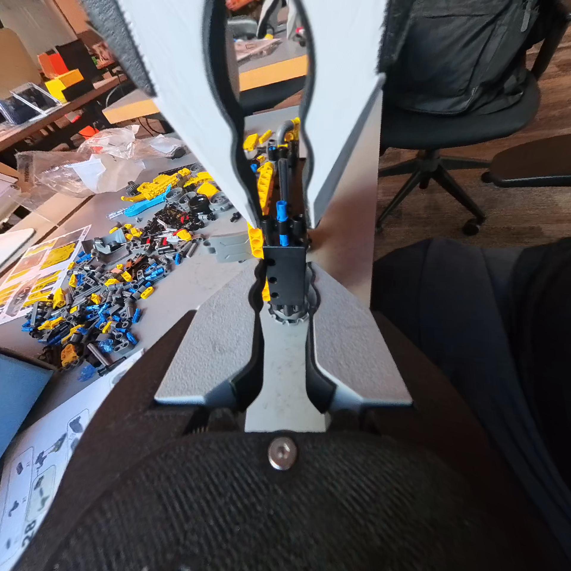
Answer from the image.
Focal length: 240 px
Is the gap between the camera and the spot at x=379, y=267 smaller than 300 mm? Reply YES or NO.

NO

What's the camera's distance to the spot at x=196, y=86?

74 mm

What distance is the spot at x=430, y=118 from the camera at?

807 mm

